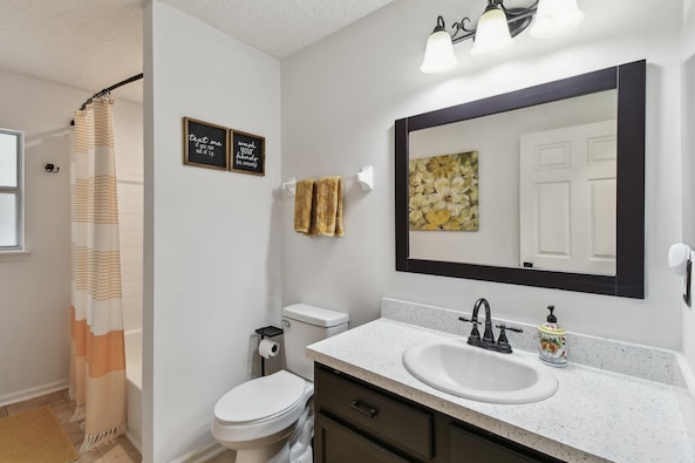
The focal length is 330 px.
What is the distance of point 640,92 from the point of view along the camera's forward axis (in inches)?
42.4

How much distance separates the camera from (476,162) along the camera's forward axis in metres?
1.45

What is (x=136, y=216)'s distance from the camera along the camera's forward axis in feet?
9.44

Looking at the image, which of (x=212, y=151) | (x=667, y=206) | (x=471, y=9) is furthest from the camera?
(x=212, y=151)

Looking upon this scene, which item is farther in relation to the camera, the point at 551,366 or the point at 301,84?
the point at 301,84

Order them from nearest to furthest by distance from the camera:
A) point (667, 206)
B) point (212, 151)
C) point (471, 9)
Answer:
point (667, 206) < point (471, 9) < point (212, 151)

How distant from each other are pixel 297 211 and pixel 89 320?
1454 mm

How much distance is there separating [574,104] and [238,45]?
185 centimetres

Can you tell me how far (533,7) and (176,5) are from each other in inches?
66.1

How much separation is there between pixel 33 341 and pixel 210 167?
2.12 metres

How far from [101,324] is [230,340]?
2.47 ft

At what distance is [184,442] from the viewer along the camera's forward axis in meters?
1.77

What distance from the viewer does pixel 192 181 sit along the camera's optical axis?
1792mm

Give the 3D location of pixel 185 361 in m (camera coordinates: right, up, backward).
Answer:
(-0.88, -0.71, -1.77)

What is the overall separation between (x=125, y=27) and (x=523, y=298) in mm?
2500

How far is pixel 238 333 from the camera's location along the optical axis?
2041mm

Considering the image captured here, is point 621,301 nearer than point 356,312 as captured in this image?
Yes

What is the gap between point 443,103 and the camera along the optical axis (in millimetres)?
1534

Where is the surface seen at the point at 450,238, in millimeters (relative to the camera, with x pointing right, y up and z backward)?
(476, -31, -1533)

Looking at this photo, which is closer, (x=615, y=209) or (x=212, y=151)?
(x=615, y=209)

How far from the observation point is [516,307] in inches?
53.0

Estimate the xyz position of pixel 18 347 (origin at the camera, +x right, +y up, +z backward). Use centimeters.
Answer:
(-247, -87, -241)

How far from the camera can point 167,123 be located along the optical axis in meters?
1.66
